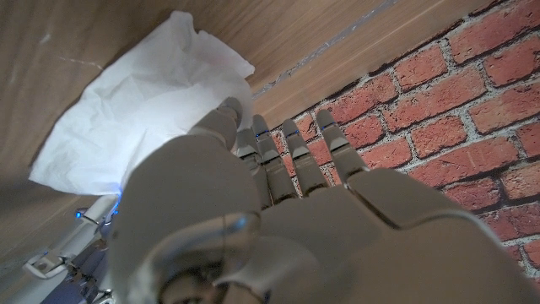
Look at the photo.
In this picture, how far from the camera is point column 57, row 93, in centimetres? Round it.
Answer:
11 centimetres
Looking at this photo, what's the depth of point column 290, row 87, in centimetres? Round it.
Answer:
28 centimetres
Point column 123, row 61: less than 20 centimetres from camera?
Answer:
yes
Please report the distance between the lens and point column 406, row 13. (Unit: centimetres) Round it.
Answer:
23 centimetres
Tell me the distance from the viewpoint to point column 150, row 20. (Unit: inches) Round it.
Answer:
4 inches
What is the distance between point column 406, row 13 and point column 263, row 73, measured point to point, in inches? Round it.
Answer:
8 inches
